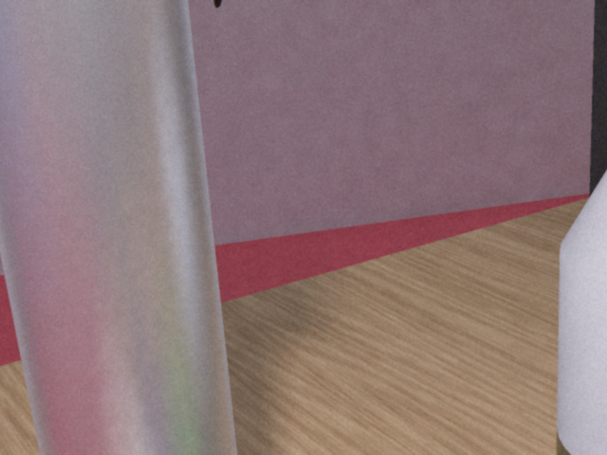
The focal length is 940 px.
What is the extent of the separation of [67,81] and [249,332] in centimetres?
61.8

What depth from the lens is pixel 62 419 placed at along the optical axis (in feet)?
1.026

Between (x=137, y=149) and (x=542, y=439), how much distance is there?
475 millimetres

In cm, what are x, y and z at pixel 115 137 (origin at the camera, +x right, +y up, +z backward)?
(-5.6, 2.7, -27.7)

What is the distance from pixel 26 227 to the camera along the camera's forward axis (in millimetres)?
288

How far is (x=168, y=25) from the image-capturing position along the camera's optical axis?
0.925ft

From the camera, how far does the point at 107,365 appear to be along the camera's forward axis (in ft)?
0.988

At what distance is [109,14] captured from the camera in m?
0.266

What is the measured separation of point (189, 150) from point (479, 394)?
1.612 ft

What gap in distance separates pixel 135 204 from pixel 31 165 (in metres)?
0.033

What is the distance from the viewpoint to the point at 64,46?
265mm

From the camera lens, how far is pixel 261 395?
752 mm

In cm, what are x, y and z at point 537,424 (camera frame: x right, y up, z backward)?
(16.9, -14.2, -68.6)

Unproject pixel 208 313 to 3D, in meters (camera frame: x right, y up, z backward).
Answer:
(-0.033, -0.029, -0.319)

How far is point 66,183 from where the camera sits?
279 millimetres

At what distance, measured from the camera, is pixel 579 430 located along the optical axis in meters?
0.361
